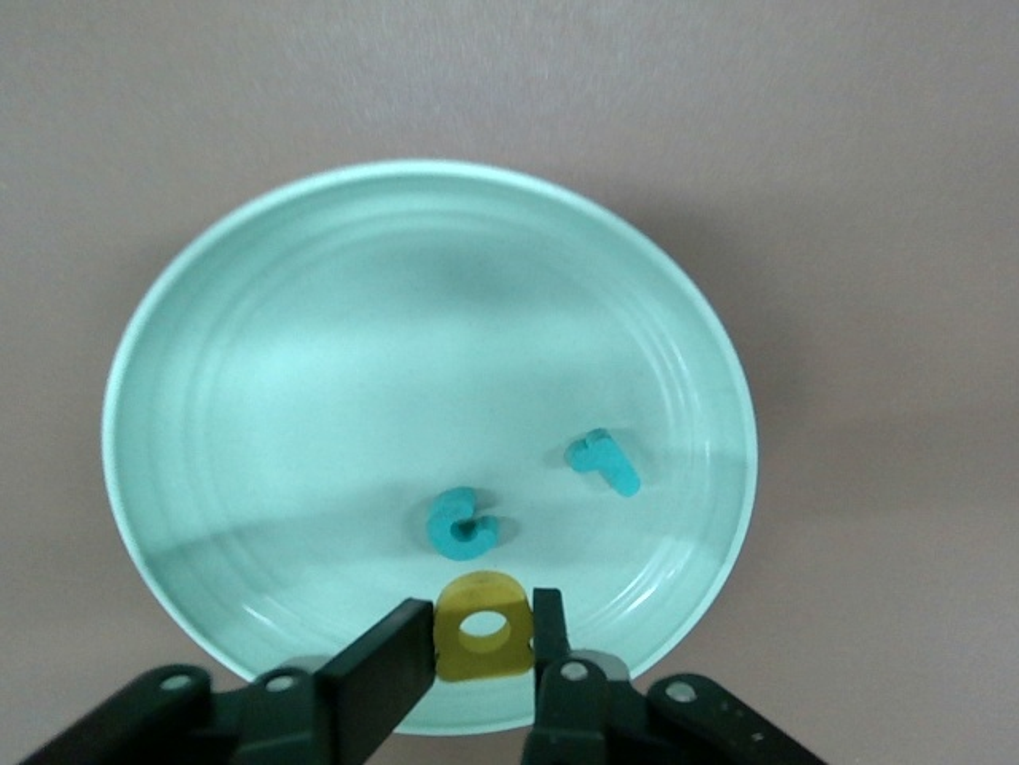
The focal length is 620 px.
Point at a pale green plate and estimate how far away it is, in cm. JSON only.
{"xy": [319, 317], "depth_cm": 19.0}
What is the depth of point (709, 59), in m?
0.173
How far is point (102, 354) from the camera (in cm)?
19.8
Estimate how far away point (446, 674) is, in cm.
14.9
